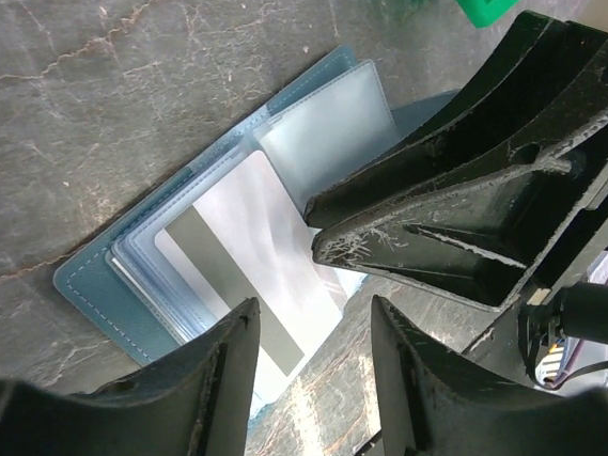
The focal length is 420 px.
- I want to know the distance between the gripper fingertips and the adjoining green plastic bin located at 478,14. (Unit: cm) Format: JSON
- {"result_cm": 19.7}
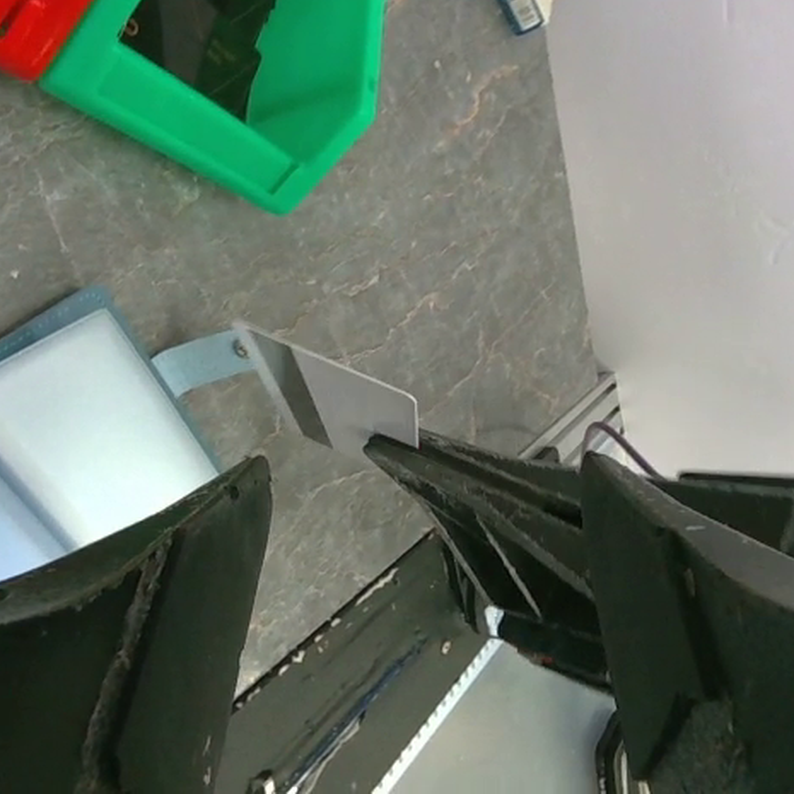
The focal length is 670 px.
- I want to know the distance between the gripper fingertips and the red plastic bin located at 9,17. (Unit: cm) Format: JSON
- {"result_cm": 20.6}
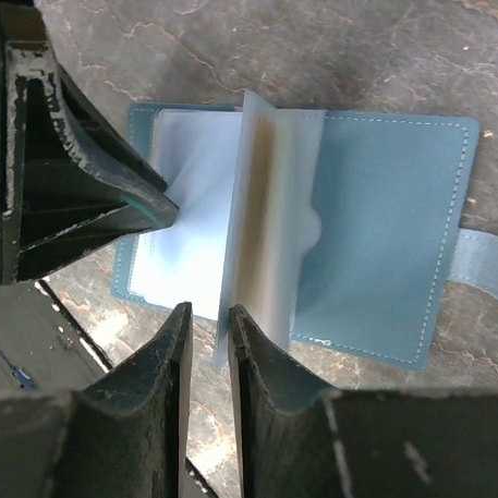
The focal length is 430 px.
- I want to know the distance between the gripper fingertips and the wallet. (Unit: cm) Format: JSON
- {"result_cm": 7.2}
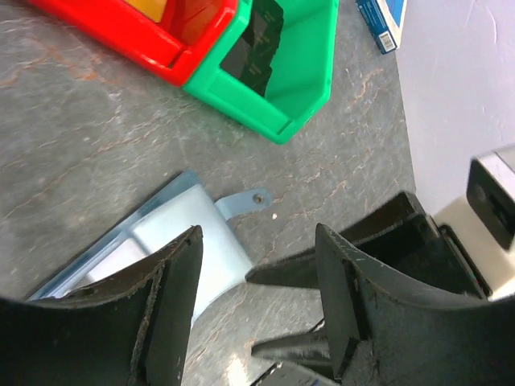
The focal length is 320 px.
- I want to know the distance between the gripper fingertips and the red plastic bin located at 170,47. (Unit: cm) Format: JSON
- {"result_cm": 15.2}
